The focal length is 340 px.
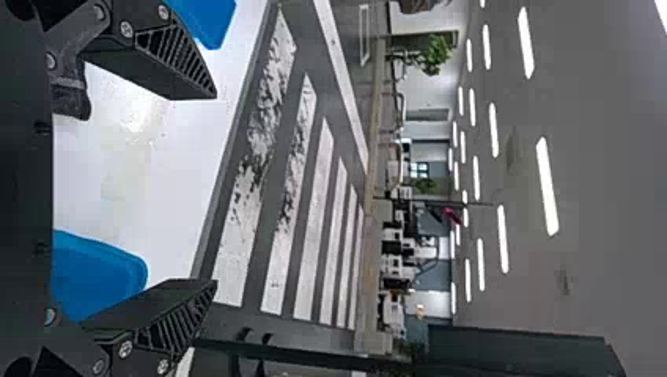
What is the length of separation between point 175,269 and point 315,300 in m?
3.50

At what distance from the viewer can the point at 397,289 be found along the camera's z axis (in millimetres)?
7896

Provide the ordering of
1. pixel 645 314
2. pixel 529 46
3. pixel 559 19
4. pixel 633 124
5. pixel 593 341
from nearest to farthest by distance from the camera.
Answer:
pixel 593 341 < pixel 645 314 < pixel 633 124 < pixel 559 19 < pixel 529 46

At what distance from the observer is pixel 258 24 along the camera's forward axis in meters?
0.79

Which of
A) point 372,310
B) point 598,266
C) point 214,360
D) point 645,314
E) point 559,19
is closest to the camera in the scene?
point 214,360

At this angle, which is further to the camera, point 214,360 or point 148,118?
point 214,360

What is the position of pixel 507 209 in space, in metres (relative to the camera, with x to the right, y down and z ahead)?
(2.672, 0.358, 5.376)

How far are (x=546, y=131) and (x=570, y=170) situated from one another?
2.754ft

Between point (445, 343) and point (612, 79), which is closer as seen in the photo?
point (445, 343)

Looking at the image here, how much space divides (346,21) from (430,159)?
185.28 inches

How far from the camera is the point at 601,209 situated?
9.822 ft

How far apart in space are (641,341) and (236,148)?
10.166ft

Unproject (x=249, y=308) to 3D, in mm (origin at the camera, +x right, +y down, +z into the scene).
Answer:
(-609, 836, 2336)

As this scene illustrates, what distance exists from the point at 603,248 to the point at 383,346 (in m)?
4.47

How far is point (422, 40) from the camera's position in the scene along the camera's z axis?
27.407 ft

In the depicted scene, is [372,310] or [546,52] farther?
[372,310]

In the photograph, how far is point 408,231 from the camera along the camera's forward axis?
26.878 feet

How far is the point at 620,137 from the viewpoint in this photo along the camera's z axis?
2.81 m

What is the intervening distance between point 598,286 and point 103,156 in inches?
146.57

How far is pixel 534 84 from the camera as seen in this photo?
185.82 inches

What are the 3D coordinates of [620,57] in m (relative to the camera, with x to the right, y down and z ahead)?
(2.413, -1.112, 2.894)

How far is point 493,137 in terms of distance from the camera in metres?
6.04

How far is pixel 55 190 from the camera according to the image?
0.35 metres
